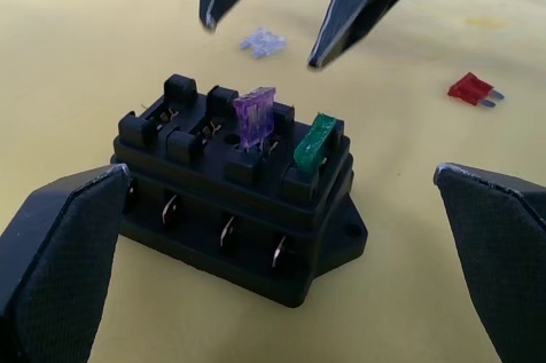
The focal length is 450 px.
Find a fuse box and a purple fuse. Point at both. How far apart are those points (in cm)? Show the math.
Fuse box: pixel (236, 203), depth ≈ 12.3 cm
Purple fuse: pixel (254, 116), depth ≈ 12.5 cm
Gap across the image ≈ 2.4 cm
Depth gap = 12.5 − 12.3 = 0.2 cm
Distance = √(gap across the image² + depth gap²) = √(2.4² + 0.2²) = 2.4 cm
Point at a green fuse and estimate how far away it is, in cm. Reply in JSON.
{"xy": [317, 141], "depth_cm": 12.0}
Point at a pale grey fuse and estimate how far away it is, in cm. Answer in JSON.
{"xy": [263, 44], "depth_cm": 23.1}
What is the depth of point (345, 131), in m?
0.177
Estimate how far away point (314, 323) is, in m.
0.115
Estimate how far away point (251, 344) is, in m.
0.111
